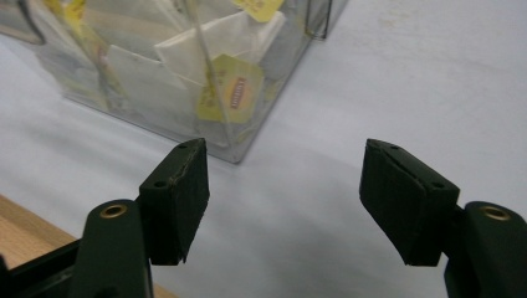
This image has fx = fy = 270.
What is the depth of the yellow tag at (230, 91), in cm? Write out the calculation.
Actual size ≈ 3.0 cm
Endpoints: (220, 121), (242, 60)
Apparent size = sqrt((242 - 220)^2 + (121 - 60)^2) = 65 px
Depth = focal length * actual size / apparent size = 270 * 3.0 / 65 = 12.5 cm
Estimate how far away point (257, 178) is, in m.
0.150
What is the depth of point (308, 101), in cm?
17.2
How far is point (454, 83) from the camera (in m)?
0.173
